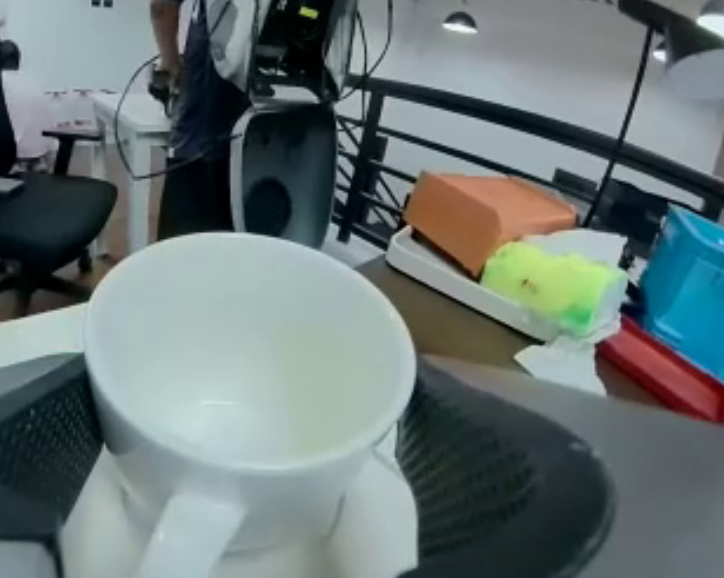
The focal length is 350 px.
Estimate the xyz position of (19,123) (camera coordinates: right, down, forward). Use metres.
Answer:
(-2.244, -1.009, 1.462)

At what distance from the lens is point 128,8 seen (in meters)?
2.074

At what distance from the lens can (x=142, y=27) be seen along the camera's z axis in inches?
89.66

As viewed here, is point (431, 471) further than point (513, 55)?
No

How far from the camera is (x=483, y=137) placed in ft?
14.180

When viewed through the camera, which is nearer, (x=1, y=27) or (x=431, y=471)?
(x=431, y=471)

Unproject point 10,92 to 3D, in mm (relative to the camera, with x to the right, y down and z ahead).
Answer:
(-2243, -1185, 1315)

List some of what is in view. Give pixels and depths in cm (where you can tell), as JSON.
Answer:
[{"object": "backpack", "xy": [257, 29]}, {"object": "cup", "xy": [245, 381], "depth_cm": 10.3}]

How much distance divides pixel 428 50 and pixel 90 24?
15.502 feet

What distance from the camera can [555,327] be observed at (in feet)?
1.239

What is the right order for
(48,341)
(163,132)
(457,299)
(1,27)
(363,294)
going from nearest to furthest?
(363,294) < (48,341) < (457,299) < (163,132) < (1,27)

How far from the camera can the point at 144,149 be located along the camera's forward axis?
0.814 meters

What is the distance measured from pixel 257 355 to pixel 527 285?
1.172 ft

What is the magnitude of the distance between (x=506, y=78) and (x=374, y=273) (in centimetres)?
537.5

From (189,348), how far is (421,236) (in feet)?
1.487

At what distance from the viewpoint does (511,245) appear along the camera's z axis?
43.0cm

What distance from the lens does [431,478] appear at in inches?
3.37

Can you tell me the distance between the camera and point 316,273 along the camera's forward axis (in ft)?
0.338
